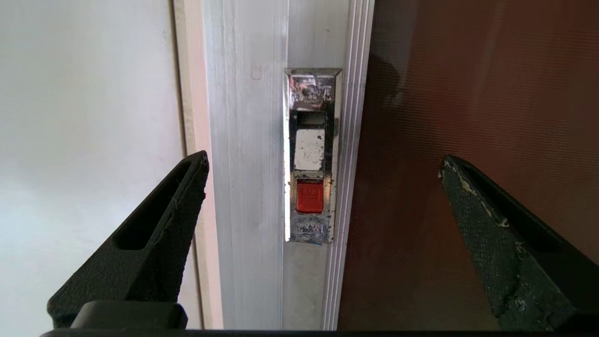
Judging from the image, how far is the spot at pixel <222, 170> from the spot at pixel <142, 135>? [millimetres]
About 312 mm, straight-line.
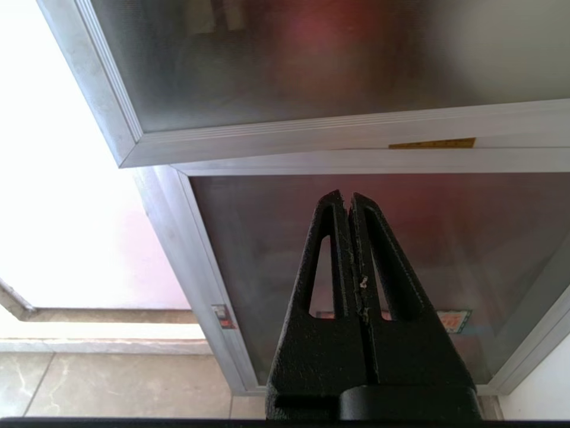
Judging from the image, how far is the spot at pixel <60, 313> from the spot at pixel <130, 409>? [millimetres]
About 362 mm, straight-line.
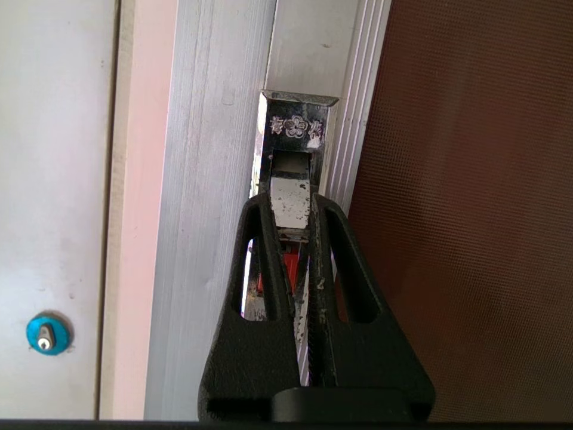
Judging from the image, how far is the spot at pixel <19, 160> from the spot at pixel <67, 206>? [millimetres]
About 70 mm, straight-line.
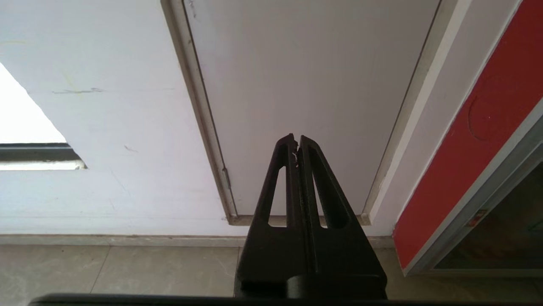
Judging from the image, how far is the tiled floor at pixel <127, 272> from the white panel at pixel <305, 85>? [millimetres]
About 1079 mm, straight-line.
